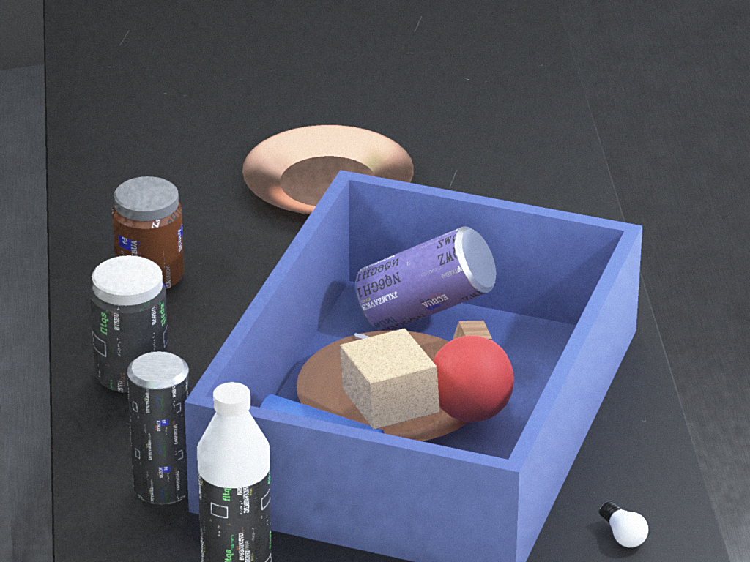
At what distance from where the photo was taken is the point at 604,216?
3.07 meters

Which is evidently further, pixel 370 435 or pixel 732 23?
pixel 732 23

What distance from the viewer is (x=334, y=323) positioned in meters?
2.91

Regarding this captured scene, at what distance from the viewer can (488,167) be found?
10.330 ft

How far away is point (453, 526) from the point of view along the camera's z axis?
2577mm

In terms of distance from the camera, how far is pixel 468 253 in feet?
9.25

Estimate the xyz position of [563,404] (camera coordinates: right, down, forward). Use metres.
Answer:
(0.164, 0.108, 2.642)

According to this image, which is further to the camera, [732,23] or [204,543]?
[732,23]

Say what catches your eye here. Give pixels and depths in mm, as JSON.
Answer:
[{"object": "jar", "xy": [150, 225], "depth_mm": 2906}, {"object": "plate", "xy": [316, 161], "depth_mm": 3150}]

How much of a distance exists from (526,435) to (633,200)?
2295mm

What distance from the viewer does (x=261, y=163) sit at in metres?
3.13

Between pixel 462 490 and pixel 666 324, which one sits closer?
pixel 462 490

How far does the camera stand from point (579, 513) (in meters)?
2.67

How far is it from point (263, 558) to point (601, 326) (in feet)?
1.29

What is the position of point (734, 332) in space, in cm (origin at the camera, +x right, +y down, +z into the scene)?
(53.7, 7.7, 452.1)

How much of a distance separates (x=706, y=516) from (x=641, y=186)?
2228 mm

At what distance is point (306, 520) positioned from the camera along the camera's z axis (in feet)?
8.62

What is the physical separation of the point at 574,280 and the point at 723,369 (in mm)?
1604
